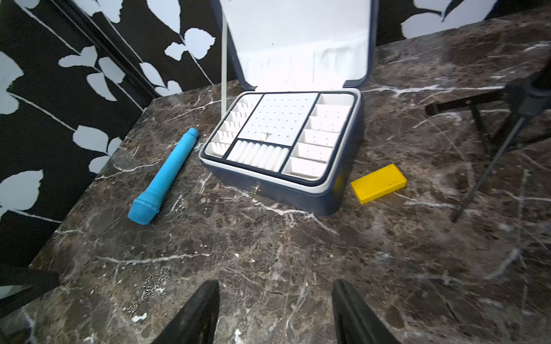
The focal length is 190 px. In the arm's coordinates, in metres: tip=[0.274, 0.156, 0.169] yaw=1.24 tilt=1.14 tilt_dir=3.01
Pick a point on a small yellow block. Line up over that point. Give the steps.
Small yellow block: pixel (387, 179)
Spot straight below the gripper: (328, 310)
Offset right in the picture ≈ 0.097 m
Offset up in the picture ≈ 0.128 m
Picture right, in the arm's axes = (cos(yaw), sin(yaw)) = (cos(1.24), sin(1.24)) = (0.325, 0.946)
Picture up, in the arm's axes = (-sin(yaw), cos(yaw)) = (-0.946, 0.325)
Move = offset right × picture right + offset up × picture up = 0.097 × (0.325, 0.946) + 0.128 × (-0.946, 0.325) = (-0.090, 0.133) m
New position = tip + move = (0.274, 0.156) + (-0.090, 0.133) = (0.184, 0.289) m
Length of the move = √((-0.090)² + 0.133²) = 0.161 m
Lined up before moving (within 0.02 m)? 0.161 ≥ 0.02, so no
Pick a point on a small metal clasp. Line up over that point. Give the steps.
Small metal clasp: pixel (255, 189)
Spot straight below the gripper: (328, 310)
Offset right in the picture ≈ -0.079 m
Offset up in the picture ≈ 0.142 m
Picture right, in the arm's axes = (cos(yaw), sin(yaw)) = (cos(1.24), sin(1.24)) = (0.325, 0.946)
Picture up, in the arm's axes = (-sin(yaw), cos(yaw)) = (-0.946, 0.325)
Move = offset right × picture right + offset up × picture up = -0.079 × (0.325, 0.946) + 0.142 × (-0.946, 0.325) = (-0.160, -0.029) m
New position = tip + move = (0.274, 0.156) + (-0.160, -0.029) = (0.114, 0.127) m
Length of the move = √((-0.160)² + (-0.029)²) = 0.163 m
Lined up before moving (within 0.02 m)? 0.163 ≥ 0.02, so no
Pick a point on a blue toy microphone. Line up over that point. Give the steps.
Blue toy microphone: pixel (146, 205)
Spot straight below the gripper: (328, 310)
Offset right in the picture ≈ -0.309 m
Offset up in the picture ≈ 0.157 m
Picture right, in the arm's axes = (cos(yaw), sin(yaw)) = (cos(1.24), sin(1.24)) = (0.325, 0.946)
Picture up, in the arm's axes = (-sin(yaw), cos(yaw)) = (-0.946, 0.325)
Move = offset right × picture right + offset up × picture up = -0.309 × (0.325, 0.946) + 0.157 × (-0.946, 0.325) = (-0.249, -0.241) m
New position = tip + move = (0.274, 0.156) + (-0.249, -0.241) = (0.025, -0.085) m
Length of the move = √((-0.249)² + (-0.241)²) = 0.347 m
Lined up before moving (within 0.02 m)? 0.347 ≥ 0.02, so no
